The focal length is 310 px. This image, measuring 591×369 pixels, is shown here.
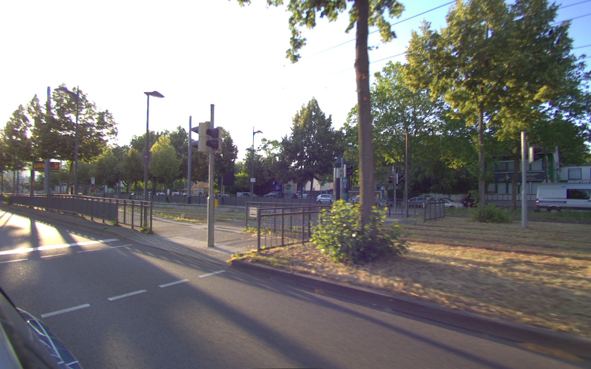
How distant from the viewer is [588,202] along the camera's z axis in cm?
2254

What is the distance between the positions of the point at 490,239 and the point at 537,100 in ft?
24.7

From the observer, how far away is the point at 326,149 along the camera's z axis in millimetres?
32598

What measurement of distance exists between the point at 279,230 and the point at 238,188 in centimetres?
6774

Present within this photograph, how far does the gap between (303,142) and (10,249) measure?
27087mm

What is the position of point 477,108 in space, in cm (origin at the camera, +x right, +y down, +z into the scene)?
(898, -352, 1475)

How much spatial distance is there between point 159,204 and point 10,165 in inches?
603

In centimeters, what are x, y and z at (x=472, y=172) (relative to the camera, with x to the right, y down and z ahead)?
(812, -46, 1374)

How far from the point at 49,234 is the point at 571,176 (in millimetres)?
77788

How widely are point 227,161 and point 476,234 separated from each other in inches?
815

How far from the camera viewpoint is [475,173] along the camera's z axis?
1372 cm

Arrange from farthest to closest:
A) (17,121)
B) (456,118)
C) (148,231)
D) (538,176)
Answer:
1. (538,176)
2. (17,121)
3. (456,118)
4. (148,231)

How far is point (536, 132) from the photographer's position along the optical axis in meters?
12.6

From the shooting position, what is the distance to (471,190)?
14.1m

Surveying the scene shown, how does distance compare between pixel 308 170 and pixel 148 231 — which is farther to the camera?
pixel 308 170

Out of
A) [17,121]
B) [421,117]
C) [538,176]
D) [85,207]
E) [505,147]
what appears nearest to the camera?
[85,207]

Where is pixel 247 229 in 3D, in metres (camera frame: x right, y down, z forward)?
(-1.50, 1.56, 10.71)

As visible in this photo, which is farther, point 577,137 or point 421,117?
point 421,117

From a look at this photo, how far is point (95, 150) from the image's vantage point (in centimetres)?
1814

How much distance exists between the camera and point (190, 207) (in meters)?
25.6

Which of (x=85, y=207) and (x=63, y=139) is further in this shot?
(x=63, y=139)

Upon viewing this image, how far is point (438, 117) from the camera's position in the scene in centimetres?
2925

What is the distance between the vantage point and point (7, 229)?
12016 millimetres
